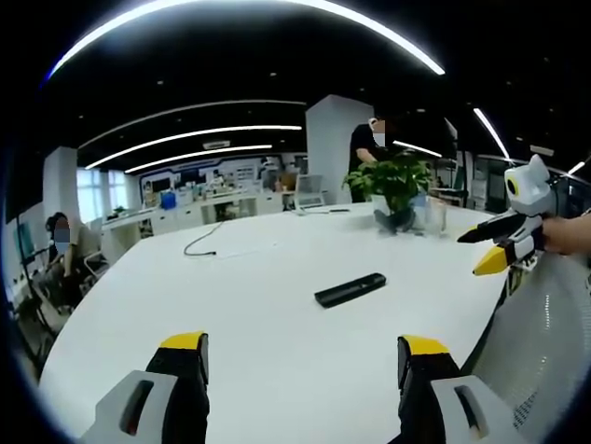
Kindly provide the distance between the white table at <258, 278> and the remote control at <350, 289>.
20.7 cm

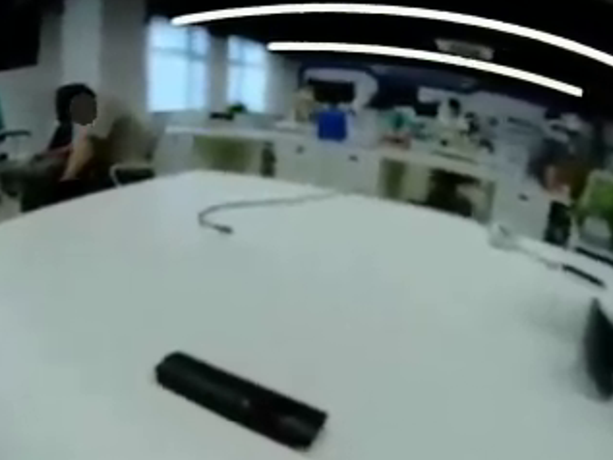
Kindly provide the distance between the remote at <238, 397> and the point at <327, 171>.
262.6 cm

